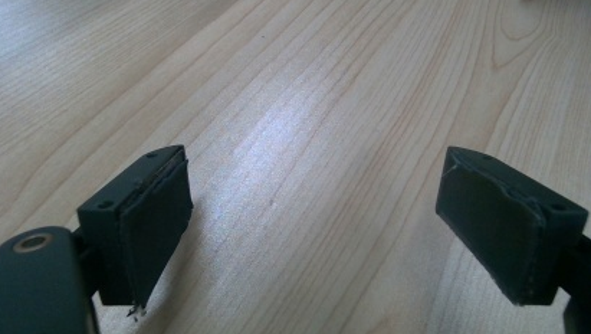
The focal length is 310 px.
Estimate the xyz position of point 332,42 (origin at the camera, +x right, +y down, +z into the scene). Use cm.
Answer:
(1.9, -6.2, 15.6)

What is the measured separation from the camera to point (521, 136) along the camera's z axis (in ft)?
0.48

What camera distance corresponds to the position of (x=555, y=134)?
0.15 m

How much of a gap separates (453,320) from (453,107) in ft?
0.31

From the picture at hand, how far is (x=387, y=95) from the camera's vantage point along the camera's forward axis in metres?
0.15

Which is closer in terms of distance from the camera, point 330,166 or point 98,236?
point 98,236

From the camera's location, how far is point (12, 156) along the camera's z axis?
0.11 metres

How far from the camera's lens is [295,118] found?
133 mm

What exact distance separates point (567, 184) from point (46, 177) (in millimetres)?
210

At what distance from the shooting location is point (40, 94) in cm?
12.3

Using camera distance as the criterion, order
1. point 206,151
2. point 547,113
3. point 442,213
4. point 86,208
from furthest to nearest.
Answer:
point 547,113
point 206,151
point 442,213
point 86,208

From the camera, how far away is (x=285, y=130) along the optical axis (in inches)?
5.12

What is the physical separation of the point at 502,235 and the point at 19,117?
163mm

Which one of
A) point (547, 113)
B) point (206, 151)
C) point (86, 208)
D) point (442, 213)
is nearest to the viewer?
point (86, 208)

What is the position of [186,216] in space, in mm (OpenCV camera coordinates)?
(-37, 17, 105)

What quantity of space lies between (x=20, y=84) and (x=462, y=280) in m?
0.19

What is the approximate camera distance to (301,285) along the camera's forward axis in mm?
105

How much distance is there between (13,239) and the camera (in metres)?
0.06

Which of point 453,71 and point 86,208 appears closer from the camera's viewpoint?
point 86,208

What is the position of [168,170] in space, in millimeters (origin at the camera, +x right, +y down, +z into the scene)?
(-34, 1, 83)

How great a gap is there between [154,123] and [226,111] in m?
0.03

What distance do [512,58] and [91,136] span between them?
0.683 feet

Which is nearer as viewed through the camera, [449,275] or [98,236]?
[98,236]
